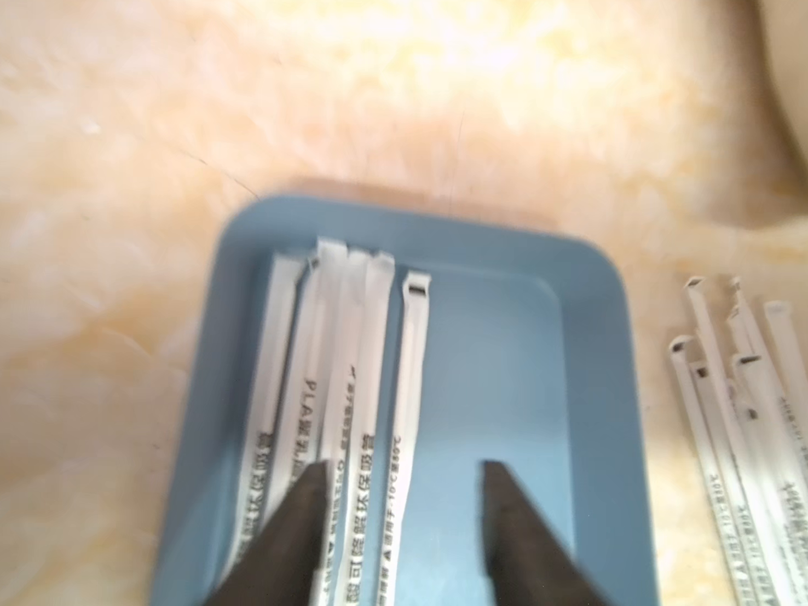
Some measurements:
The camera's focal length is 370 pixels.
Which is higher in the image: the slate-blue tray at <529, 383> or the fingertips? The slate-blue tray at <529, 383>
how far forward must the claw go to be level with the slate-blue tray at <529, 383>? Approximately 8.9 cm
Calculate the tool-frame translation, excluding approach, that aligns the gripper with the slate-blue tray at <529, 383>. Right by 6.9 cm / down by 5.0 cm
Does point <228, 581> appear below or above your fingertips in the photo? Below
